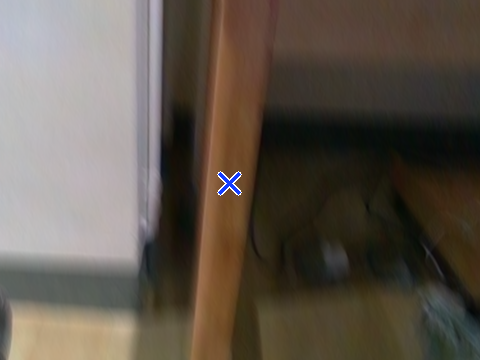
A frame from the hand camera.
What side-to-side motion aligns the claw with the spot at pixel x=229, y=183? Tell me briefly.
About 1.8 in to the right.
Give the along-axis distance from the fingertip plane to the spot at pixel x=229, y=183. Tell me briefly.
11.8 in in the pointing direction.
